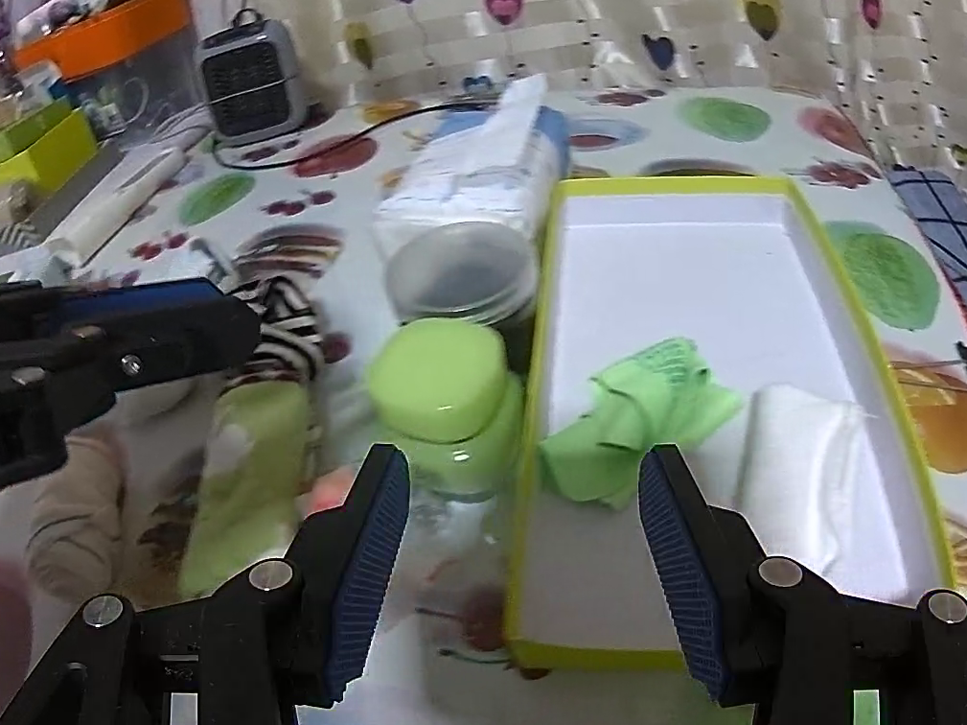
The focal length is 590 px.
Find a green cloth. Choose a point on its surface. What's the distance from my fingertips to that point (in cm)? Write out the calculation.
Where the fingertips would meet: pixel (523, 474), depth ~ 12.9 cm
Green cloth: pixel (657, 393), depth ~ 22.4 cm
Ahead = object depth - fingertip depth = 22.4 - 12.9 = 9.5 cm
Right of the fingertips ~ 5.3 cm
Down from the fingertips ~ -0.5 cm
Straight-line distance = sqrt(ahead**2 + right**2 + down**2) = sqrt(9.5**2 + 5.3**2 + (-0.5)**2) = 10.9 cm
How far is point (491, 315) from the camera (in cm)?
24.5
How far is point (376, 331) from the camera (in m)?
0.330
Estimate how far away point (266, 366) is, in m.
0.265
